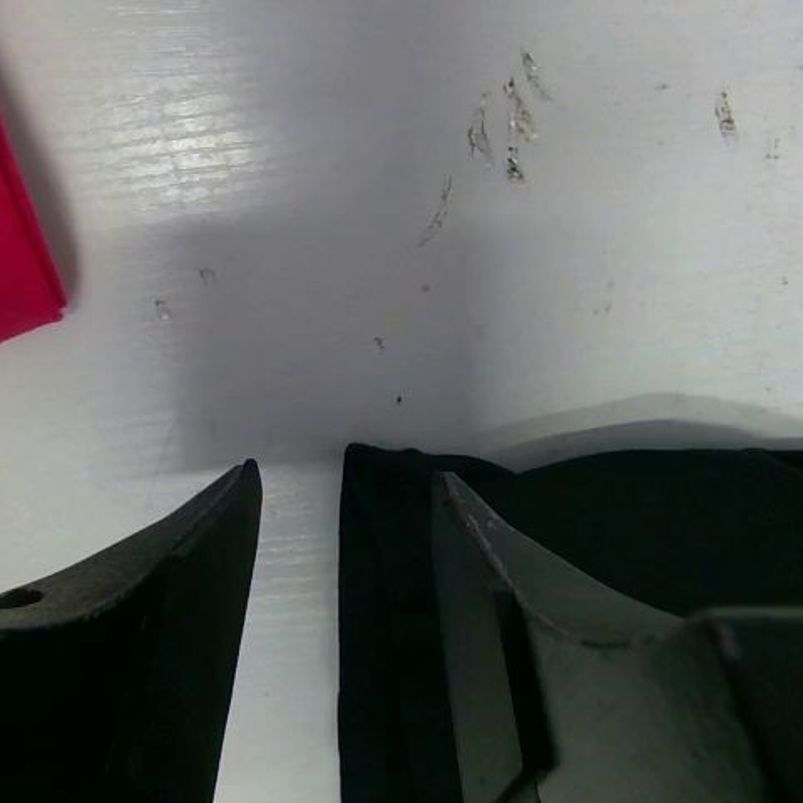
1. How far sideways must you move the gripper to be aligned with the black fabric at (686, 531)?
Best guess: 9.1 cm to the right.
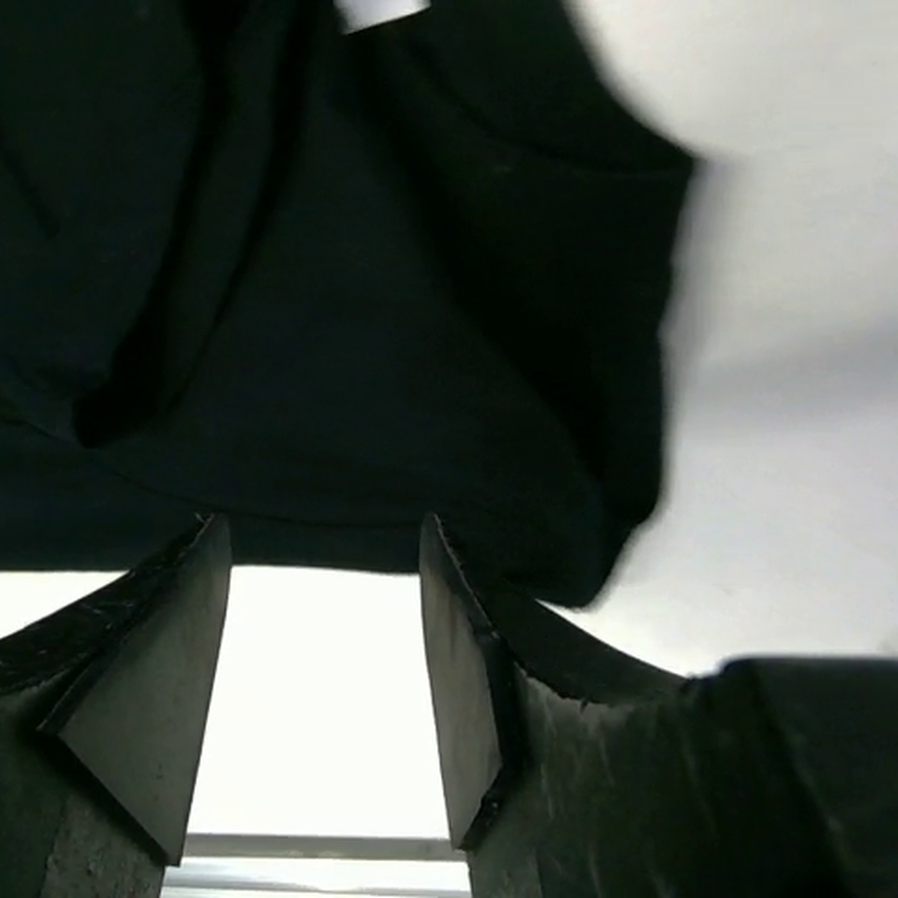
2. How far sideways must you move the gripper to be aligned with the black cloth at (98, 272)?
Best guess: 7.9 cm to the left.
